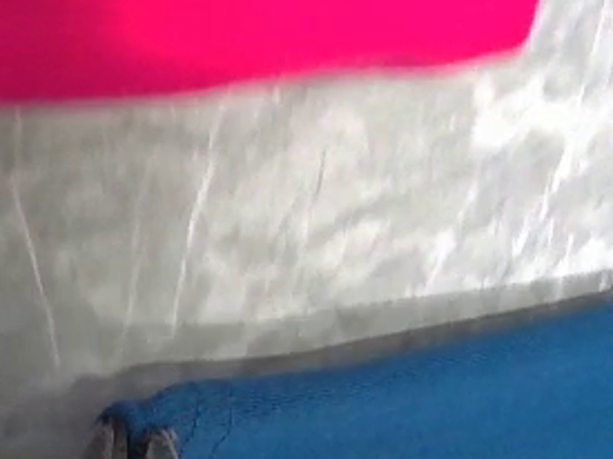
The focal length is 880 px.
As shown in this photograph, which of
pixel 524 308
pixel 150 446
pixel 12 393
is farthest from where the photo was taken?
pixel 524 308

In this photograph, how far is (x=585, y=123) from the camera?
22.1 centimetres

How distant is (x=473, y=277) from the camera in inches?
8.16

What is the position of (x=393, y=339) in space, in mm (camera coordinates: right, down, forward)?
(19, 25, 196)

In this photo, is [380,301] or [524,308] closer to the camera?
[380,301]

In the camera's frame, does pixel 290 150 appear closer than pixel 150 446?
No

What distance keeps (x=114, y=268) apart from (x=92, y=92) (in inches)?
1.97

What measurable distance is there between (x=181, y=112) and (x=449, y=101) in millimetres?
63

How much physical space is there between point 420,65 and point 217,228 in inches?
2.02

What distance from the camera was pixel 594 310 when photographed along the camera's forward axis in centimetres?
23.0

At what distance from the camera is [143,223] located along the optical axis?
159 millimetres

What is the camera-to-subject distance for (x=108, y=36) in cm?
10.8

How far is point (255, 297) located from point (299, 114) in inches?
1.43

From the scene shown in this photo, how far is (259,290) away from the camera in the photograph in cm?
17.5

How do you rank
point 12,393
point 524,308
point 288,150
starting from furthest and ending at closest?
point 524,308 → point 288,150 → point 12,393

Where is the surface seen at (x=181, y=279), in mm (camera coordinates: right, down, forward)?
(-24, 10, 164)

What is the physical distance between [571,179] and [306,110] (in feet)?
0.256

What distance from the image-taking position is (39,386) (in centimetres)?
15.0

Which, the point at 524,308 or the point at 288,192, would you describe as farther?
the point at 524,308

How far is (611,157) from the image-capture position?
228mm

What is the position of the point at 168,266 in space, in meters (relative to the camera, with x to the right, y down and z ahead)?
(-0.026, 0.007, 0.162)

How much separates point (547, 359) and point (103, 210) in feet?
0.383

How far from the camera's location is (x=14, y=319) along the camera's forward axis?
146mm
